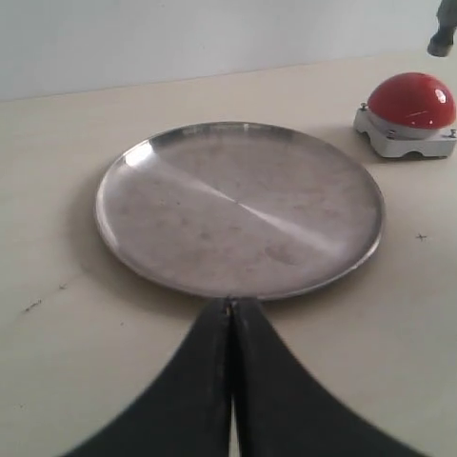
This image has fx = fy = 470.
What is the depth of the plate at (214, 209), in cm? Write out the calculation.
Real span ≈ 25.4 cm
Edge pixels: (96, 205), (384, 215)
Apparent span = √((384 - 96)² + (215 - 205)²) = 288 px
Distance from the camera = focal length × real span / apparent span = 470 × 25.4 / 288 = 41.5 cm
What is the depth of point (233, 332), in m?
0.097
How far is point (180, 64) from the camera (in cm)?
65.8
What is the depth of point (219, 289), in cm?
35.3
